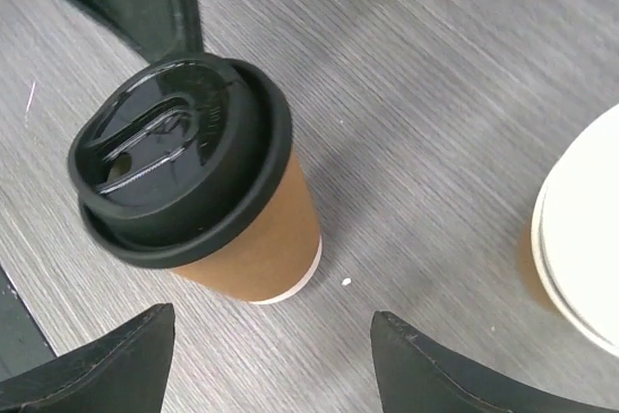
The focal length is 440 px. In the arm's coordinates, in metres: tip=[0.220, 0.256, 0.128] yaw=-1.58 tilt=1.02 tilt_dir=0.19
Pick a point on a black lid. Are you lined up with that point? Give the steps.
Black lid: pixel (165, 160)
Going straight down, the gripper lands at: (333, 320)
Gap right in the image ≈ -0.031 m
Gap up in the image ≈ 0.054 m
Image right, in the arm's axes = (cos(yaw), sin(yaw)) = (cos(-1.58), sin(-1.58)) = (-0.009, -1.000)
Image up, in the arm's axes = (-sin(yaw), cos(yaw)) = (1.000, -0.009)
Move = gap right × image right + gap up × image up = -0.031 × (-0.009, -1.000) + 0.054 × (1.000, -0.009) = (0.054, 0.031) m
Goal = tip + move = (0.220, 0.256) + (0.054, 0.031) = (0.274, 0.287) m
Distance to move = √(0.054² + 0.031²) = 0.062 m
Lined up (within 0.02 m)? 0.062 ≥ 0.02, so no
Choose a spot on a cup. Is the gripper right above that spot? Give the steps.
Cup: pixel (185, 171)
Going straight down, the gripper lands at: (333, 320)
Gap right in the image ≈ -0.023 m
Gap up in the image ≈ 0.049 m
Image right, in the arm's axes = (cos(yaw), sin(yaw)) = (cos(-1.58), sin(-1.58)) = (-0.009, -1.000)
Image up, in the arm's axes = (-sin(yaw), cos(yaw)) = (1.000, -0.009)
Move = gap right × image right + gap up × image up = -0.023 × (-0.009, -1.000) + 0.049 × (1.000, -0.009) = (0.049, 0.023) m
Goal = tip + move = (0.220, 0.256) + (0.049, 0.023) = (0.269, 0.279) m
Distance to move = √(0.049² + 0.023²) = 0.054 m
Lined up (within 0.02 m)? 0.054 ≥ 0.02, so no
